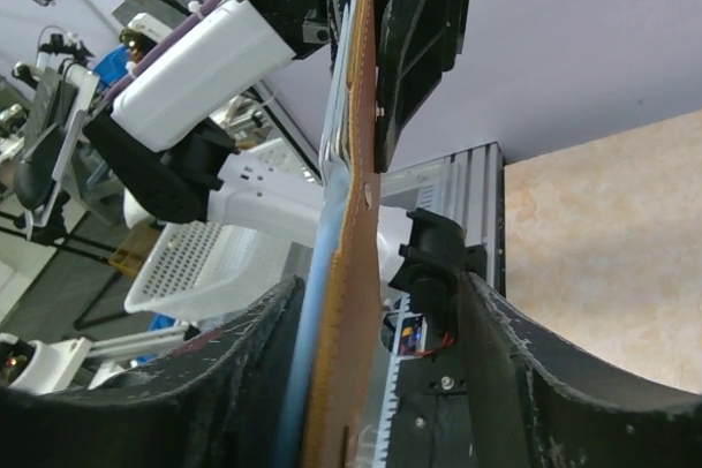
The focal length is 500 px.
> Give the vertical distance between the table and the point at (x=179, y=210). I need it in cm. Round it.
30
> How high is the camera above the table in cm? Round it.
47
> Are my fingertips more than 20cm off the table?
Yes.
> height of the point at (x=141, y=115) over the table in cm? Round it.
39
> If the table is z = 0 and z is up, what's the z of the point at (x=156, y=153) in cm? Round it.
35
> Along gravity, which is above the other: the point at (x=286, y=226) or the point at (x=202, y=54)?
point at (x=202, y=54)
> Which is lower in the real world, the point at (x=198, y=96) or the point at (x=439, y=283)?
point at (x=439, y=283)
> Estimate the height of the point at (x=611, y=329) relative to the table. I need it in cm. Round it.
0
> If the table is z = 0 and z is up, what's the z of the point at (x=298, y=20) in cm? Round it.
40
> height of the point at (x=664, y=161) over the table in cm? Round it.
0
